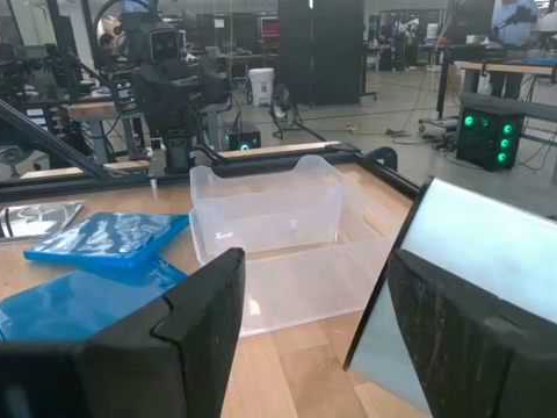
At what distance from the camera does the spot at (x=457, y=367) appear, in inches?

2.9

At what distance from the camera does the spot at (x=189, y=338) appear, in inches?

2.5

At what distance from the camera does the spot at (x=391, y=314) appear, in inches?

5.8

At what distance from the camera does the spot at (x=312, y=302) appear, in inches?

15.0

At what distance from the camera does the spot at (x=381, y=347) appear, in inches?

6.1

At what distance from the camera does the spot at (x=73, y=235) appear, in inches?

20.0

